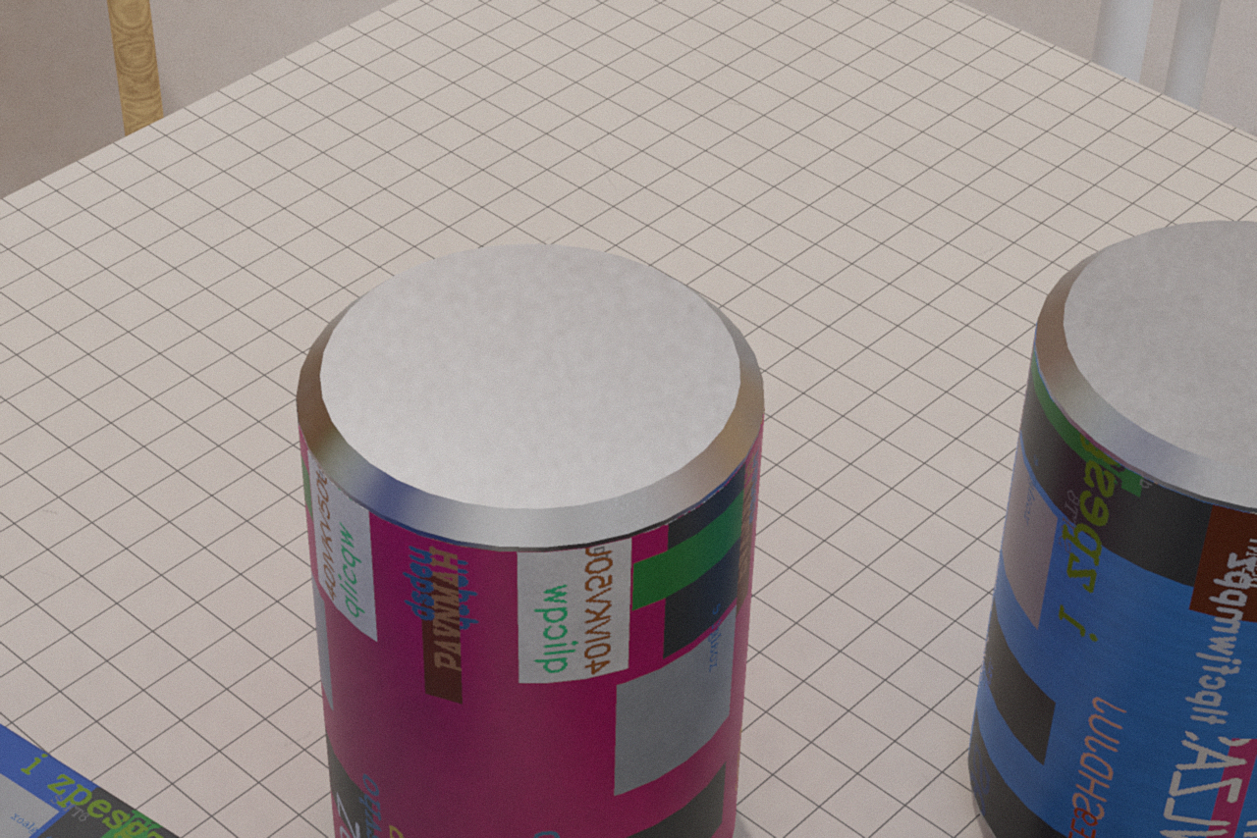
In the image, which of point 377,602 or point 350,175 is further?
point 350,175

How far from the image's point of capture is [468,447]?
14.68 inches

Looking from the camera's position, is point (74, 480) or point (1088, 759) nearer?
point (1088, 759)

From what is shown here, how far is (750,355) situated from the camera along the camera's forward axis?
15.58 inches

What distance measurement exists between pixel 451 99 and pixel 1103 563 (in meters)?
0.300

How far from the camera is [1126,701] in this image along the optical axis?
15.99 inches

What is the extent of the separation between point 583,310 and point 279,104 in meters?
0.266

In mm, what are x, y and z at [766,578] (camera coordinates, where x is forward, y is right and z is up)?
(511, 29, -33)

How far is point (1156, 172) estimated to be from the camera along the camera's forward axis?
2.057 feet

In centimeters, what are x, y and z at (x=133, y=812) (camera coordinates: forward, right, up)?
(33.7, -6.8, -5.4)

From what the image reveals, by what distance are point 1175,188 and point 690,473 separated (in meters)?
0.289

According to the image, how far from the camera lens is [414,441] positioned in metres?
0.374

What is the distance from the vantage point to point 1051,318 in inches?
15.87

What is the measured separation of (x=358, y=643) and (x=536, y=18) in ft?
1.059

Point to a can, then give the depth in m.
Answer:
[531,549], 0.362 m

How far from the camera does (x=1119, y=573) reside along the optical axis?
39.2 cm

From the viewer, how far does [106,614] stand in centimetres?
49.9

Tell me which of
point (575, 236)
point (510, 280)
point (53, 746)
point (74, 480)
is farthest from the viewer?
point (575, 236)
